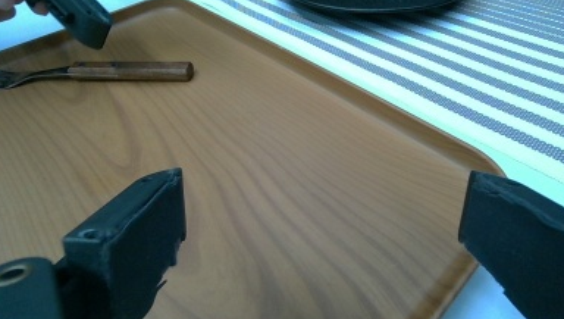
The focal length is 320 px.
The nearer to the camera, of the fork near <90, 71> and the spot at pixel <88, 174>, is the spot at pixel <88, 174>.
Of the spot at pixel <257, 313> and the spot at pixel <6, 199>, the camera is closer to the spot at pixel <257, 313>.
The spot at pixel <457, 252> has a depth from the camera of 14.3 cm.
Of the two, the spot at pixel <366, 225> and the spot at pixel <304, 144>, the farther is the spot at pixel <304, 144>.
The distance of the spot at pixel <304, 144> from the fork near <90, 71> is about 19.1 cm.
